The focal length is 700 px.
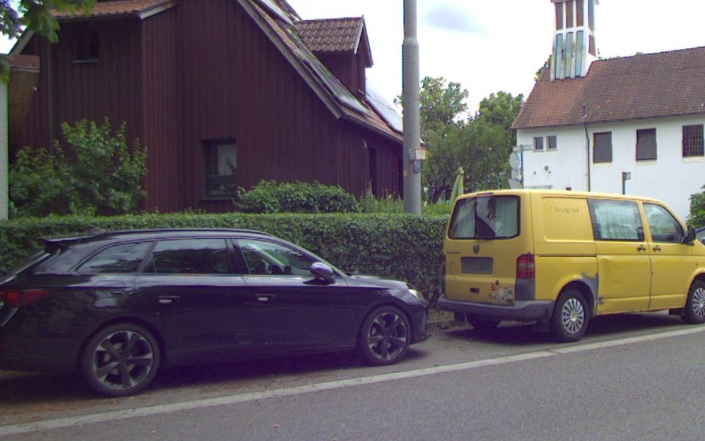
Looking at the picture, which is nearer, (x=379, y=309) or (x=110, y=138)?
(x=379, y=309)

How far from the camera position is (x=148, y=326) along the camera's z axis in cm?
658

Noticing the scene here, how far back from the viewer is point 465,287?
30.7 ft

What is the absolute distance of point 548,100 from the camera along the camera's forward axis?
55.1 meters

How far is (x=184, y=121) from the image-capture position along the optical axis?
17.2 metres

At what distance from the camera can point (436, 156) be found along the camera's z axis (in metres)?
21.5

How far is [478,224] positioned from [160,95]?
377 inches

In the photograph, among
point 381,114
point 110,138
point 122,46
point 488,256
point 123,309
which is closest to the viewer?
point 123,309

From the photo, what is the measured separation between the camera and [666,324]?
986cm

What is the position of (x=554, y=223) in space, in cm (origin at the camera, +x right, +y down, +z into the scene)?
(265, 4, 898)

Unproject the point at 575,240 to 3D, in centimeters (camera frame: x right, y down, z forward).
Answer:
(297, 26, 909)

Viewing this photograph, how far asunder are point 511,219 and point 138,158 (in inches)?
378

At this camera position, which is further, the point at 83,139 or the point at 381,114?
the point at 381,114

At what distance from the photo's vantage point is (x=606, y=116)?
51.0 m

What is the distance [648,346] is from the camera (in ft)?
26.8

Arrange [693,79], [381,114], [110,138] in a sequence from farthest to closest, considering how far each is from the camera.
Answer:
[693,79]
[381,114]
[110,138]

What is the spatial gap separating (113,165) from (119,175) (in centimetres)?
26

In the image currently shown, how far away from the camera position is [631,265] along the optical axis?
9676 mm

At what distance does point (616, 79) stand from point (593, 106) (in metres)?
3.78

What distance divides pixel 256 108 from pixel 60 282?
10.8m

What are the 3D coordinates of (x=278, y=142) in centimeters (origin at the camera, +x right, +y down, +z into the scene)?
(-167, -172, 1649)

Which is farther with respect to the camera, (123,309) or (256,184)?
(256,184)

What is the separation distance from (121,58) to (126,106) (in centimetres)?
99
